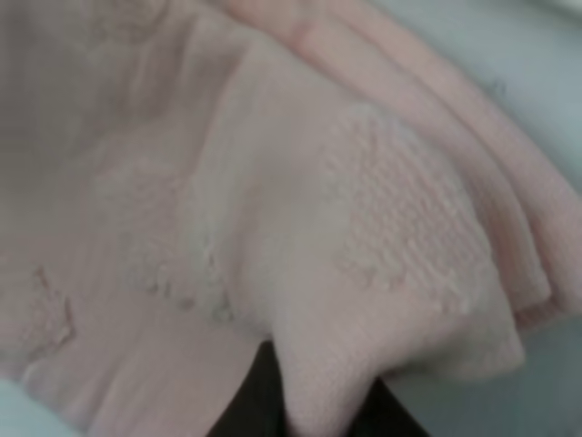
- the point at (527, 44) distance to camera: 12.5 centimeters
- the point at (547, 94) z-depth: 12.6 centimeters
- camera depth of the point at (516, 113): 12.7 centimeters
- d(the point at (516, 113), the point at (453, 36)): 2.3 centimeters
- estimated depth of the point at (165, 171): 14.0 centimeters
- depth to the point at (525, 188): 12.2 centimeters
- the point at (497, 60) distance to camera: 12.6 centimeters
